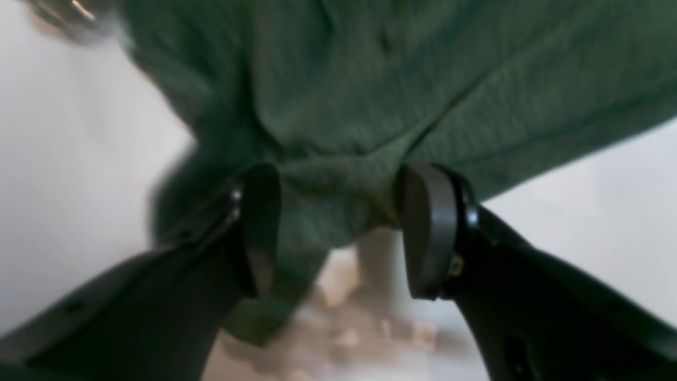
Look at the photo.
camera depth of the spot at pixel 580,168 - 4.9 in
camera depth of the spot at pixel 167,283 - 2.5 in
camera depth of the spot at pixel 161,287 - 2.4 in
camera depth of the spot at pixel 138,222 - 7.3 in
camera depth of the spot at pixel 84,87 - 7.3 in
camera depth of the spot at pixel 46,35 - 7.4 in
